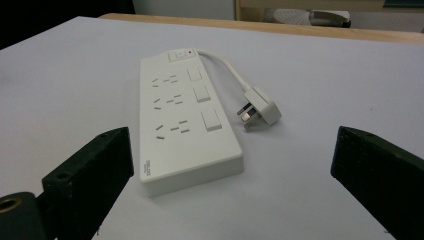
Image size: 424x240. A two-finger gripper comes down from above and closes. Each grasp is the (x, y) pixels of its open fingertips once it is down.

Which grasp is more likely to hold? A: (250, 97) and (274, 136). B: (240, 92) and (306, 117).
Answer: A

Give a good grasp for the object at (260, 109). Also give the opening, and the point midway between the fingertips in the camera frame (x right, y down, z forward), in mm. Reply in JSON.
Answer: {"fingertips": [[227, 105], [298, 131]], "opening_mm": 80, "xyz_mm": [50, -3, 226]}

